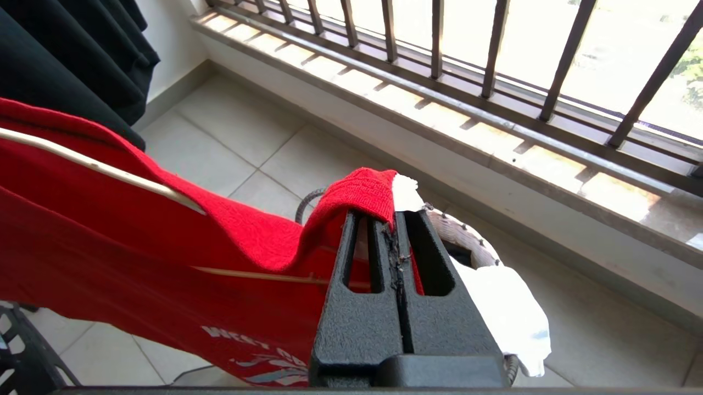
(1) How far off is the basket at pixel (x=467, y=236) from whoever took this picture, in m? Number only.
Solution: 0.606
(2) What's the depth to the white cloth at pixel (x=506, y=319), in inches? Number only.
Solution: 19.4
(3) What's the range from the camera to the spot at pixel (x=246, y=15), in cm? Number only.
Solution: 116.3
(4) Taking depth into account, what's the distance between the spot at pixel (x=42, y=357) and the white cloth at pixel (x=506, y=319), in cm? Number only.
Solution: 64.0
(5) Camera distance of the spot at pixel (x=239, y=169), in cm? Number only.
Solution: 124.3
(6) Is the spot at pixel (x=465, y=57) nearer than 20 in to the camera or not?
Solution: no
